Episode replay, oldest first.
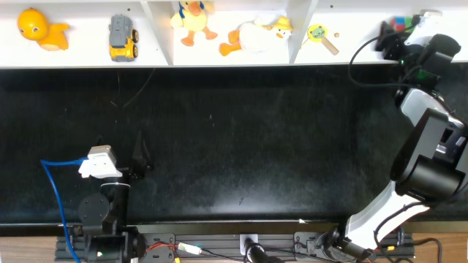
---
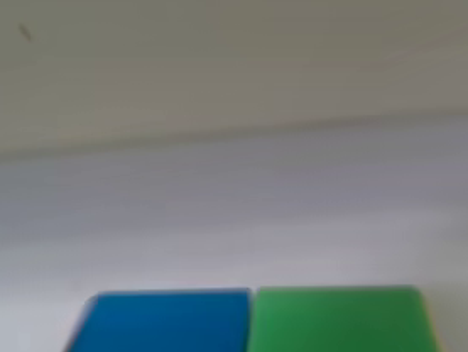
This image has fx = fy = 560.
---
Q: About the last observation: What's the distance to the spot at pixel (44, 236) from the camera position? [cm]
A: Estimated at 18 cm.
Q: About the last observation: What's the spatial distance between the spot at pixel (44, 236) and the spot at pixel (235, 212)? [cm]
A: Somewhere around 6 cm.
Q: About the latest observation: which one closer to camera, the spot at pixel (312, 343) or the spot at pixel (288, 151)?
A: The nearer one is the spot at pixel (312, 343).
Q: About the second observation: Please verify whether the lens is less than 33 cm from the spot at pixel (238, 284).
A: yep
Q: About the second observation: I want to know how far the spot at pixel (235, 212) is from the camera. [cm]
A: Approximately 18 cm.
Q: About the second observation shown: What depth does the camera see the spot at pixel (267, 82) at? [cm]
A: Roughly 19 cm from the viewpoint.
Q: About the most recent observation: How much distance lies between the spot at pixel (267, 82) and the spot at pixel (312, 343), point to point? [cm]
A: I'd say 12 cm.
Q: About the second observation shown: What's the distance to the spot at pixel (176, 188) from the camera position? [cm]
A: About 19 cm.
